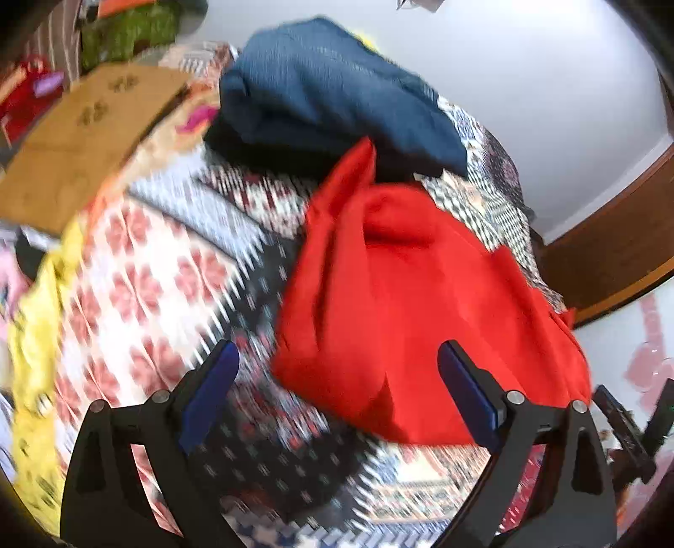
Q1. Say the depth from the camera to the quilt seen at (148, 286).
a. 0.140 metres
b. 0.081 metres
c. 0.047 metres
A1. a.

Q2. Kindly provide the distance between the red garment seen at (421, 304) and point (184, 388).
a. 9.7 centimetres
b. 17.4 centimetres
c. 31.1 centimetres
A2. b.

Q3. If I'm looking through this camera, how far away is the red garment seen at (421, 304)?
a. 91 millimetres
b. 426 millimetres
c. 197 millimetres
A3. c.

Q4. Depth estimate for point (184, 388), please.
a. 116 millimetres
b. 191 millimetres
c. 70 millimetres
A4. c.

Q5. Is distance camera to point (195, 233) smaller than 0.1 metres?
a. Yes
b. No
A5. b.

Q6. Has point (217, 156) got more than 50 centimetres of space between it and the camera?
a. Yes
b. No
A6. b.

